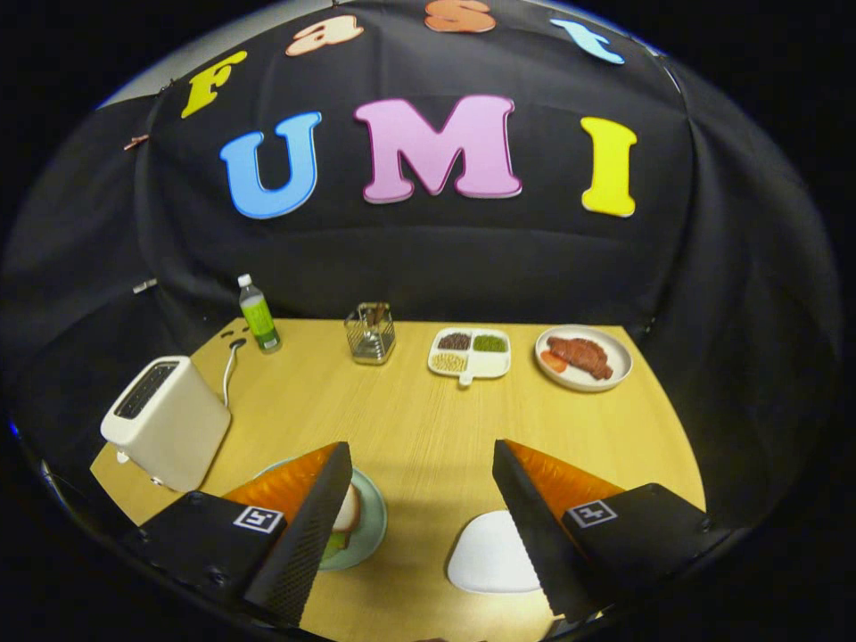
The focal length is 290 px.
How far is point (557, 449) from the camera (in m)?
0.358
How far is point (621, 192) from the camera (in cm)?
50.2
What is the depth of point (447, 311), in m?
0.750
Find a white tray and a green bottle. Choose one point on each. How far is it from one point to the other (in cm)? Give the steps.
White tray: pixel (489, 364), depth ≈ 53.5 cm
Green bottle: pixel (251, 300), depth ≈ 57.9 cm
Gap in the image plane ≈ 53.7 cm
Depth gap = 57.9 - 53.5 = 4.4 cm
Total distance = √(gap in the image plane² + depth gap²) = √(53.7² + 4.4²) = 53.9 cm
